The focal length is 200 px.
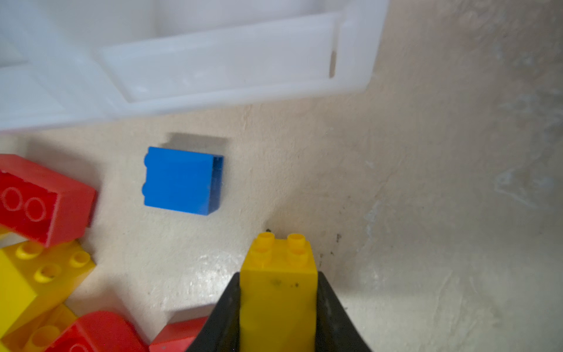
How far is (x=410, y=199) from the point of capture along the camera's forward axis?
0.113m

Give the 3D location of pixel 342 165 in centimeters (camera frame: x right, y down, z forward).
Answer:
(3.7, -0.4, 11.6)

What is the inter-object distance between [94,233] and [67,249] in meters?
0.015

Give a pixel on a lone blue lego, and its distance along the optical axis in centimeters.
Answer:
(179, 181), 11.1 centimeters

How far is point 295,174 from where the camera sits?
11.9 centimetres

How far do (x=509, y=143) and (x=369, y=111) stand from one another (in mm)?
75

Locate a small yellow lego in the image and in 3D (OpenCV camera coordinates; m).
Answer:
[279,292], at (0.000, 0.044, 0.079)

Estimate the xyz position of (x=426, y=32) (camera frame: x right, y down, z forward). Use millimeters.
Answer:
(80, -72, 107)

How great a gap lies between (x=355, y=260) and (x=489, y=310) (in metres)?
0.077

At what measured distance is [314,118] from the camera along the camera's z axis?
0.383ft

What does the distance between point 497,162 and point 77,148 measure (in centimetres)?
25.7

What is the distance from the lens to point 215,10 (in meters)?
0.114

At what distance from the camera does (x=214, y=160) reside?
114 mm

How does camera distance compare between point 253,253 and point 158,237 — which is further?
point 158,237

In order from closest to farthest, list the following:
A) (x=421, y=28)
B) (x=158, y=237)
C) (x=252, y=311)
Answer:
(x=252, y=311) → (x=421, y=28) → (x=158, y=237)

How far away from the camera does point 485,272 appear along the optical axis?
111mm

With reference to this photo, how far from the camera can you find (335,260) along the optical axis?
0.391 ft

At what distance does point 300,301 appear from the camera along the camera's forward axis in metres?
0.079

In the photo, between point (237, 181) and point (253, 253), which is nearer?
point (253, 253)
